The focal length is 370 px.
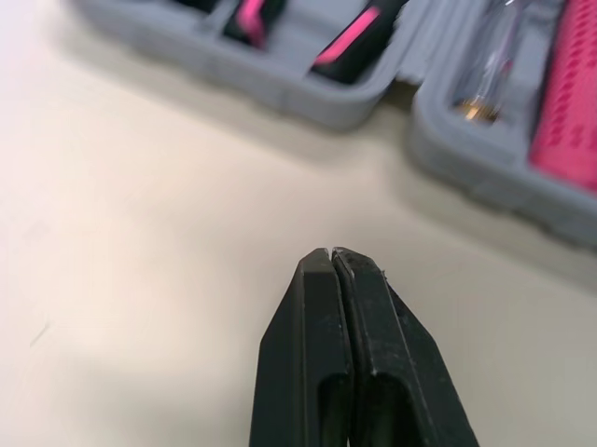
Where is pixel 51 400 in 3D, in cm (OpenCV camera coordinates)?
(-6.0, 4.3, 8.8)

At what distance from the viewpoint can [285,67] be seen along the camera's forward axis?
10.9 centimetres

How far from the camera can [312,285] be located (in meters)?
0.073

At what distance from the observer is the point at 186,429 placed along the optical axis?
0.286 feet

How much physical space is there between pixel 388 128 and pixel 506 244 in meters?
0.052

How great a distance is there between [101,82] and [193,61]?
1.21 inches

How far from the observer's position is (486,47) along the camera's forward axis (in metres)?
0.121

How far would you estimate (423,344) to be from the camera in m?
0.063

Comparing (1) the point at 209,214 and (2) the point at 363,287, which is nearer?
(2) the point at 363,287

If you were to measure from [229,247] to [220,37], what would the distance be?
0.066 m

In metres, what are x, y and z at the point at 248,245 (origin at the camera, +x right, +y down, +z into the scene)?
(-0.015, 0.007, 0.105)

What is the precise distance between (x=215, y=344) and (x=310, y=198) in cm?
4.9

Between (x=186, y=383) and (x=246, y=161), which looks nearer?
(x=186, y=383)

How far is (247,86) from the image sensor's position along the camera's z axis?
4.70 inches

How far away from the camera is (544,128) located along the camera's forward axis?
11.3 cm

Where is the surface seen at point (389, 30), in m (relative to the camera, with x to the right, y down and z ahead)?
(0.027, -0.060, 0.114)

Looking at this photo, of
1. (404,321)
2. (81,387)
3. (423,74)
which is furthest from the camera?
(423,74)

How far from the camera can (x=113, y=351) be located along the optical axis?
0.305 feet

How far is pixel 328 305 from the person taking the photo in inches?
2.65

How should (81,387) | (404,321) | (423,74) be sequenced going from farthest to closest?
(423,74), (81,387), (404,321)

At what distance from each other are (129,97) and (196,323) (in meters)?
0.076

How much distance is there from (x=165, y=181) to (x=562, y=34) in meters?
0.145

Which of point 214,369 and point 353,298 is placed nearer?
point 353,298
